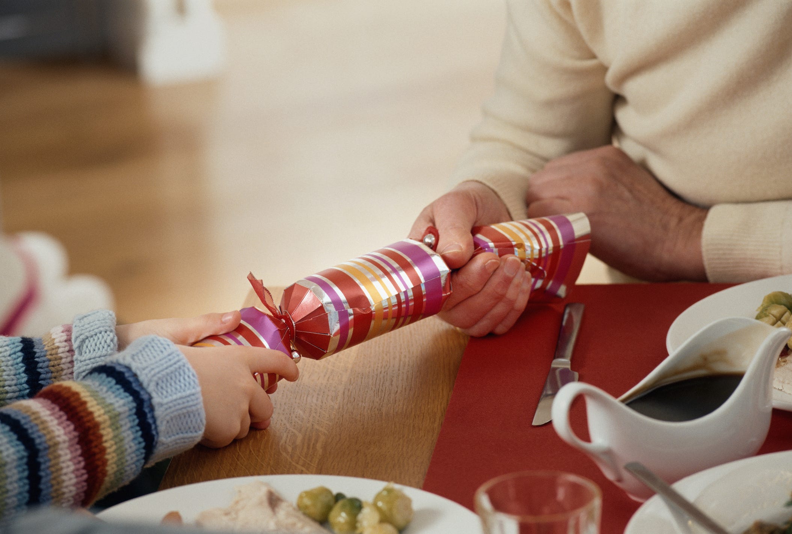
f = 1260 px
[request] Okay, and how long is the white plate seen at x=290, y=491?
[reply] 24 cm
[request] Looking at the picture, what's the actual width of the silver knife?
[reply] 2 cm
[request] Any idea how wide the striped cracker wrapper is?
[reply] 6 cm
